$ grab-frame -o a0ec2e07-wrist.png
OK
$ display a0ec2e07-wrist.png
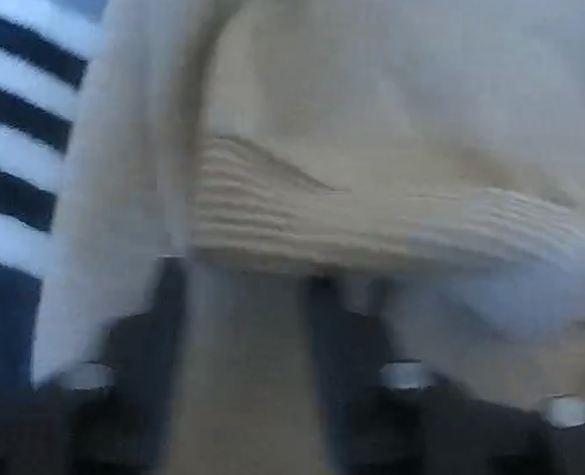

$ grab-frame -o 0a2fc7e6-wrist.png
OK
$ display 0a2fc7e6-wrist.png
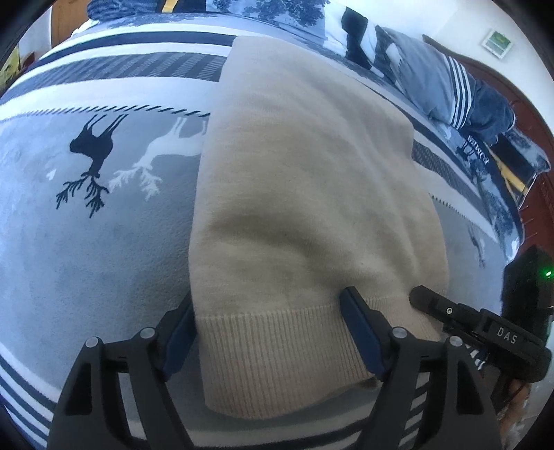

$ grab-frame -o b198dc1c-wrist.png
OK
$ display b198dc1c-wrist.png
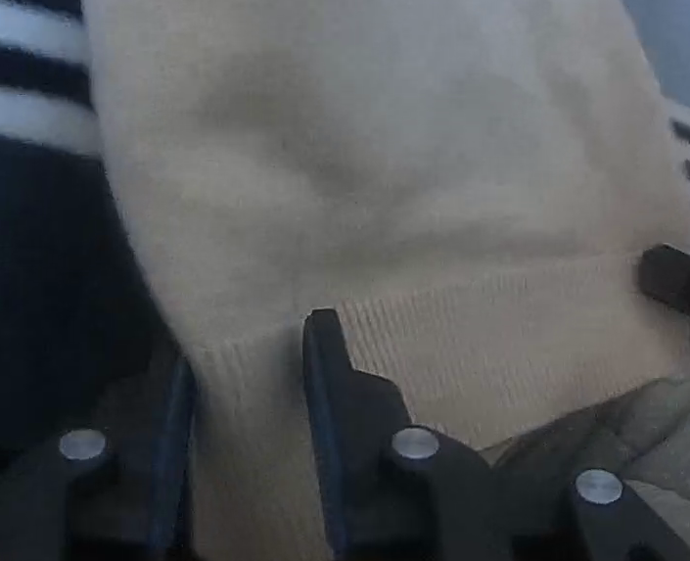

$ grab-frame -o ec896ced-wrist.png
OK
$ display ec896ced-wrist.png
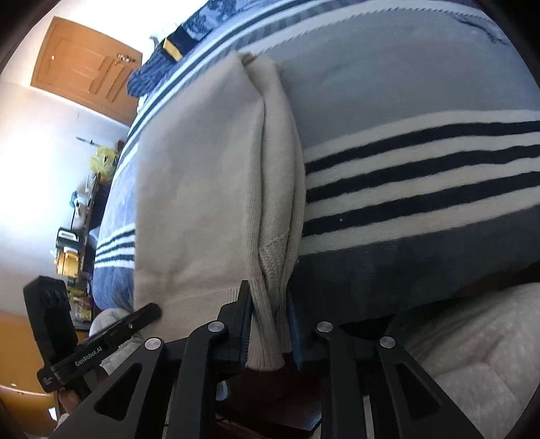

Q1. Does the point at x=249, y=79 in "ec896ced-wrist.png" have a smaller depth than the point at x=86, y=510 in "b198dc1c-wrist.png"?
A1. No.

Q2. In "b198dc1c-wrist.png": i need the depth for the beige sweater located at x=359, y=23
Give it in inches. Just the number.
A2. 6.5

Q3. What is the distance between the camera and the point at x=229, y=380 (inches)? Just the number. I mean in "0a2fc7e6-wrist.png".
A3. 3.2

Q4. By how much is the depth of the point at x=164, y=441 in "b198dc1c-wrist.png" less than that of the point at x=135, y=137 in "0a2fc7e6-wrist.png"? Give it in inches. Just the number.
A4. 1.9

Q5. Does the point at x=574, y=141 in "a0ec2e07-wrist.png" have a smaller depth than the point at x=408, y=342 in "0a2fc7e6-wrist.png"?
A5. No.

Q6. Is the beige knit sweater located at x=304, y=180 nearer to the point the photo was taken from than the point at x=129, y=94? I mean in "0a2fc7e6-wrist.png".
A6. Yes.

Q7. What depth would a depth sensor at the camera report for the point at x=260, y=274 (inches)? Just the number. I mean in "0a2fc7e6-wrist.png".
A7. 4.0

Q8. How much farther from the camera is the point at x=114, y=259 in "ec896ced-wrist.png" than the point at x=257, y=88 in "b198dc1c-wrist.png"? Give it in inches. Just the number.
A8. 9.7

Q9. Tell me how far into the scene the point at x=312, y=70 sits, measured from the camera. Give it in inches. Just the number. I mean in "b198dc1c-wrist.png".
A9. 6.0

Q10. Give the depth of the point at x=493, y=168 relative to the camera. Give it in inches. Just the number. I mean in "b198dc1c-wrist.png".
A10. 7.4

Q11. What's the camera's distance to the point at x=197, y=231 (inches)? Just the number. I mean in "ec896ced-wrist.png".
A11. 6.1

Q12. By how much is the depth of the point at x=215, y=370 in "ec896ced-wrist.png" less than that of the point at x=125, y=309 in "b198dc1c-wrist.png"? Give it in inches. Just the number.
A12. 3.5

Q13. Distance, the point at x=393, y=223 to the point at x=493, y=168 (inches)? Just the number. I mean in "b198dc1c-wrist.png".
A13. 1.9

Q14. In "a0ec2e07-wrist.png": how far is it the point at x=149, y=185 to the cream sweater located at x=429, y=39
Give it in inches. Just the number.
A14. 4.8

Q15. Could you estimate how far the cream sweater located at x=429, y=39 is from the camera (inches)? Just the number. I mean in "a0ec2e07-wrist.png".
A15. 7.6

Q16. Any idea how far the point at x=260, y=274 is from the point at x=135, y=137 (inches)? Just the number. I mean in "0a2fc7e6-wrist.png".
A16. 5.8

